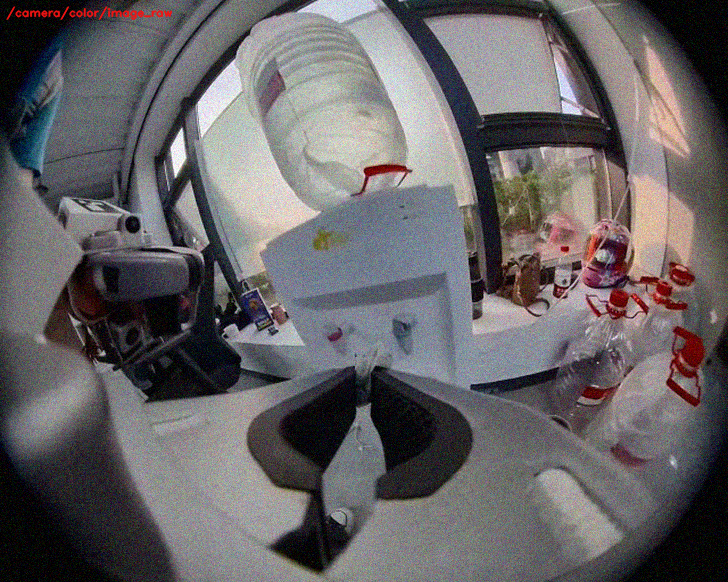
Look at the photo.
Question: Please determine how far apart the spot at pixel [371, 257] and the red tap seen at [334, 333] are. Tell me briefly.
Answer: 137 mm

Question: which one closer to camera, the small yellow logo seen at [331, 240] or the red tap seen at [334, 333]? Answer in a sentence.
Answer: The small yellow logo is in front.

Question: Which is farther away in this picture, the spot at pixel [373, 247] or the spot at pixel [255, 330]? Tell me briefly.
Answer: The spot at pixel [255, 330].

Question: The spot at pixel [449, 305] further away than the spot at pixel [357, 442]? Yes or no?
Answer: No

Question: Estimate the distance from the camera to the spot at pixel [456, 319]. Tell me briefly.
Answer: Roughly 210 mm from the viewpoint.

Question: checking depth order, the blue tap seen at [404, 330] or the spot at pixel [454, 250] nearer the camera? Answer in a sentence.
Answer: I'd say the spot at pixel [454, 250].

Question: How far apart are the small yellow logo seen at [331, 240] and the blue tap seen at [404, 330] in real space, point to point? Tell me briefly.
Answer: Close to 148 mm.

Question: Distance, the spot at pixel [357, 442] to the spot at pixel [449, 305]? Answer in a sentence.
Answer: It comes to 778 mm.

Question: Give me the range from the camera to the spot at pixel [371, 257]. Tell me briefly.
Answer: Looks like 202 mm.

